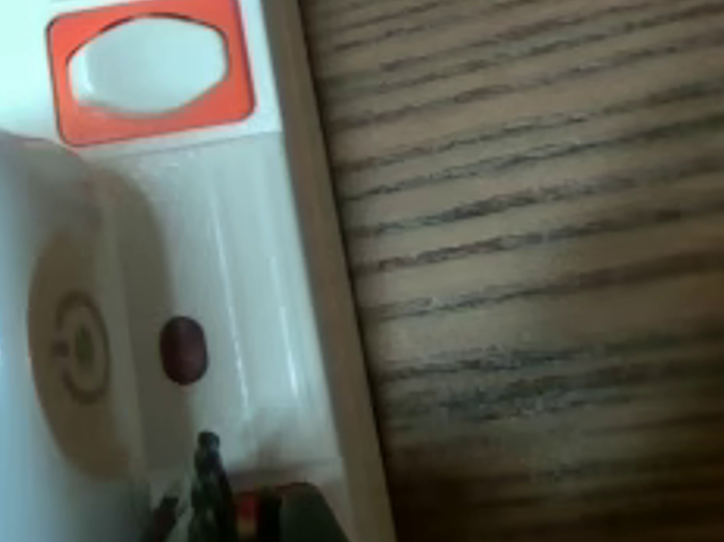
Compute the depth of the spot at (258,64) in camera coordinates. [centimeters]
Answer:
Approximately 11.1 cm.
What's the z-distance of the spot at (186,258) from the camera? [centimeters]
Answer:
Roughly 10.7 cm.
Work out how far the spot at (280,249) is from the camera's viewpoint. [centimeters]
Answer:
Approximately 10.9 cm.
